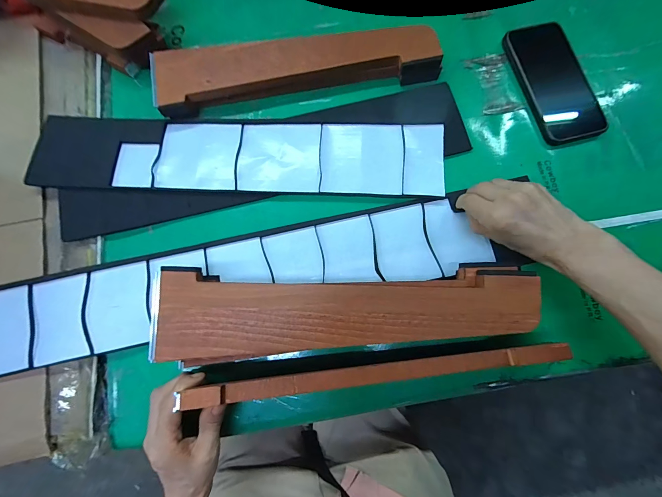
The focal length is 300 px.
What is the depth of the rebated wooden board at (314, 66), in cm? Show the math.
Edge pixels: (151, 86), (443, 57)
Real span across the view ≈ 36.5 cm
Span in the image = sqrt((443 - 151)^2 + (86 - 57)^2) = 293 px
Distance from the camera = focal length * real span / span in the image = 300 * 36.5 / 293 = 37.4 cm
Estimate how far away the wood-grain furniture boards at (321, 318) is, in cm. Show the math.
Edge pixels: (157, 318), (541, 318)
Real span across the view ≈ 34.7 cm
Span in the image = 541 - 157 = 384 px
Distance from the camera = focal length * real span / span in the image = 300 * 34.7 / 384 = 27.1 cm
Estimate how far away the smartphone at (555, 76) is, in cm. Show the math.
Edge pixels: (527, 27), (580, 140)
Real span across the view ≈ 15.7 cm
Span in the image = sqrt((580 - 527)^2 + (140 - 27)^2) = 125 px
Distance from the camera = focal length * real span / span in the image = 300 * 15.7 / 125 = 37.7 cm
